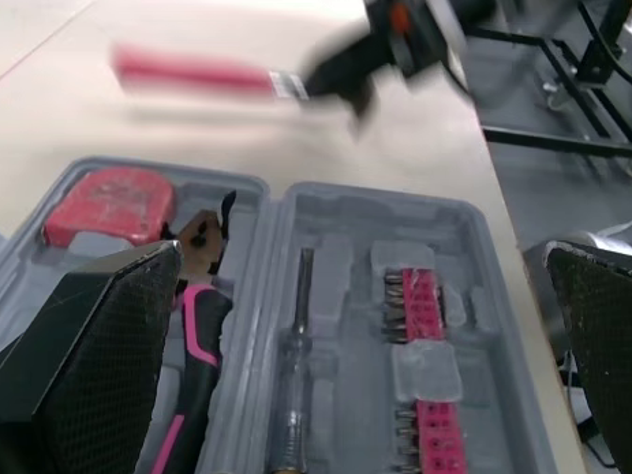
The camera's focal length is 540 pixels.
The camera depth at the point at (361, 53) is 33 centimeters.
Relative to the camera, the point at (418, 374) sits at a depth of 23 centimeters.
Measured from the camera, the point at (481, 340) is 26 centimeters away.
Of the point at (492, 448) and the point at (111, 226), the more distant from the viewpoint is the point at (111, 226).
Between the point at (232, 346) and the point at (268, 241), the more distant from the lens is the point at (268, 241).
From the point at (111, 226) to the point at (481, 340) it is 19 centimeters.
